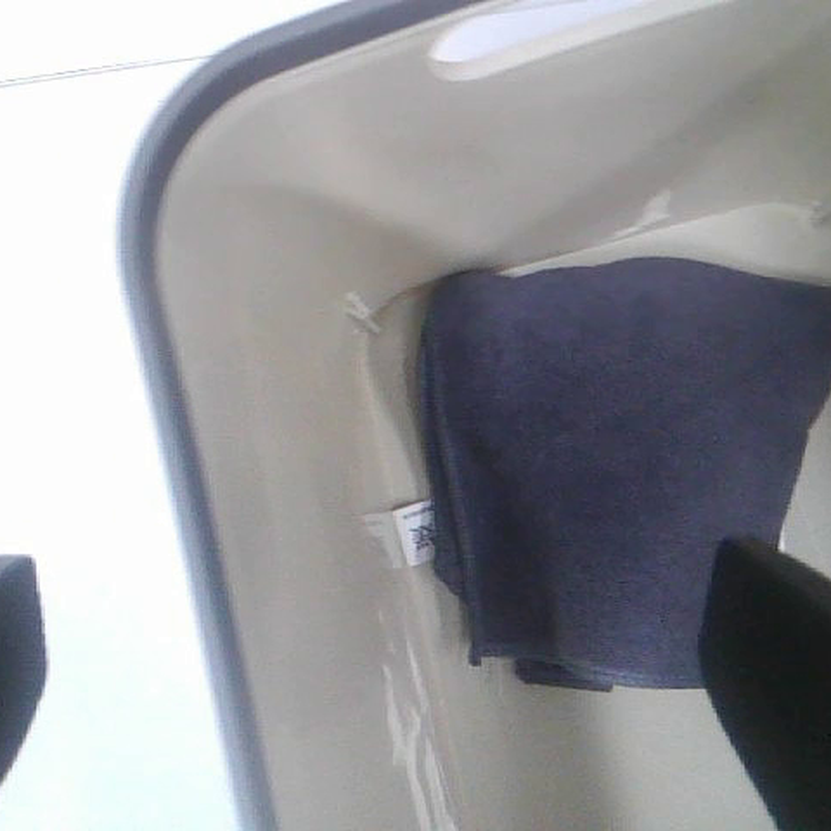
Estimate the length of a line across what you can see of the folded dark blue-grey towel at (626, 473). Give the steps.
Real span ~ 14.2 cm
Endpoints: (428, 473), (798, 473)
Span in the image = 798 - 428 = 370 px
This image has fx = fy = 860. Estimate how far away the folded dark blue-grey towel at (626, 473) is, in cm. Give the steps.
Depth = focal length * real span / span in the image = 860 * 14.2 / 370 = 33.0 cm
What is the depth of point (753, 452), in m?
0.333
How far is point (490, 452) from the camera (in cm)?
34.6
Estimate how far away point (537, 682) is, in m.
0.356
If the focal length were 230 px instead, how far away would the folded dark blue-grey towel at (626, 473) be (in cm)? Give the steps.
Depth = focal length * real span / span in the image = 230 * 14.2 / 370 = 8.8 cm
